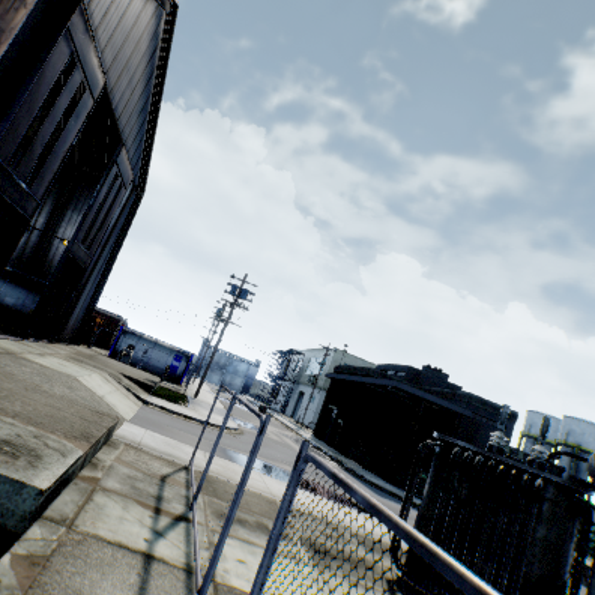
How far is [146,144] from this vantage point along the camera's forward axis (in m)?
28.1

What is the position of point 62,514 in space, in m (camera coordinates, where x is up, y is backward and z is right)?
(-2.87, -6.53, -3.17)

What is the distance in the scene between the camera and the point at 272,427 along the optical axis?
4061 centimetres

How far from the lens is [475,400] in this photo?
109ft

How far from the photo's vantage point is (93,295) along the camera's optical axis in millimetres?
31083

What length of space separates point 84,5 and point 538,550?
57.8 ft

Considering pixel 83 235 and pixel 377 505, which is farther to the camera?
pixel 83 235

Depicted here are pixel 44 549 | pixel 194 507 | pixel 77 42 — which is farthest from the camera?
pixel 77 42

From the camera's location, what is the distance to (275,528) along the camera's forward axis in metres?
3.85

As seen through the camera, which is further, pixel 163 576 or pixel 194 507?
pixel 194 507

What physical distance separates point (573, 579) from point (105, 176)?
22.5 m

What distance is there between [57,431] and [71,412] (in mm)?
2170

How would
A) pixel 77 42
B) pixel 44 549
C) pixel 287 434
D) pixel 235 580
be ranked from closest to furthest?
pixel 44 549 → pixel 235 580 → pixel 77 42 → pixel 287 434

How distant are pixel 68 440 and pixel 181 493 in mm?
2738

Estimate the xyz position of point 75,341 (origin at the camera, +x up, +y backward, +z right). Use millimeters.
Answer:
(-2816, -31510, -14816)

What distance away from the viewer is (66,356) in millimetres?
21865

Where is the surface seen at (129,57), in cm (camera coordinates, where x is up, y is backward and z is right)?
(1036, -1950, -724)

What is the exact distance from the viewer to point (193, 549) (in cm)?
729

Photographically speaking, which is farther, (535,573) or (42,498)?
(535,573)

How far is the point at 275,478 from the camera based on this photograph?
17.3m

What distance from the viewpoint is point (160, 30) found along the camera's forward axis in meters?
21.7

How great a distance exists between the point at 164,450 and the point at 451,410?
2579cm

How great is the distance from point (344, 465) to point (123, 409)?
17776 millimetres
